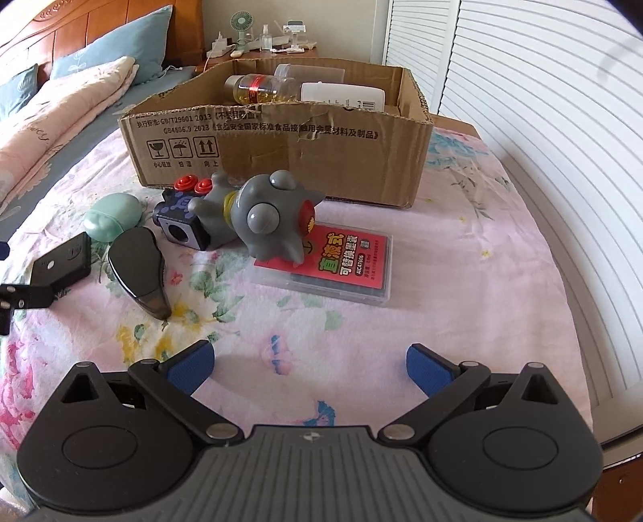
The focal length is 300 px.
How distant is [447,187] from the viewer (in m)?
0.247

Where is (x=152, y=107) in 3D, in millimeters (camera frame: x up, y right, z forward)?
(162, -152, 226)

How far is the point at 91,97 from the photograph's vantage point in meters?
0.621

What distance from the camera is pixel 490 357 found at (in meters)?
0.145

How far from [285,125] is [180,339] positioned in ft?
0.494

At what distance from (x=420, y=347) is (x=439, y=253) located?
0.089m

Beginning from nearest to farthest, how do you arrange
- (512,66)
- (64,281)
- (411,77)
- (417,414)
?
(417,414) < (64,281) < (411,77) < (512,66)

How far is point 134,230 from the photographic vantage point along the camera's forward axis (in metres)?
0.193

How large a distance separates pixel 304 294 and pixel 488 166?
27.1cm

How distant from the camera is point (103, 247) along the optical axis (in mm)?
200

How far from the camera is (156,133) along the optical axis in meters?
0.197

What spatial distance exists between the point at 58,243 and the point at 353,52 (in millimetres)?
1490

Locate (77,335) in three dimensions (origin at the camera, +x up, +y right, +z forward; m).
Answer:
(-0.040, -0.153, 0.150)

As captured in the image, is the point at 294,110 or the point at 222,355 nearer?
the point at 222,355

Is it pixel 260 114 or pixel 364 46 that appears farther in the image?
pixel 364 46

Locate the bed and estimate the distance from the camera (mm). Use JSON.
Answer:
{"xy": [462, 257], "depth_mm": 193}

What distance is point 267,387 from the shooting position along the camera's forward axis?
0.140 metres

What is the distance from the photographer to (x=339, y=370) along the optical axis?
14.6 cm
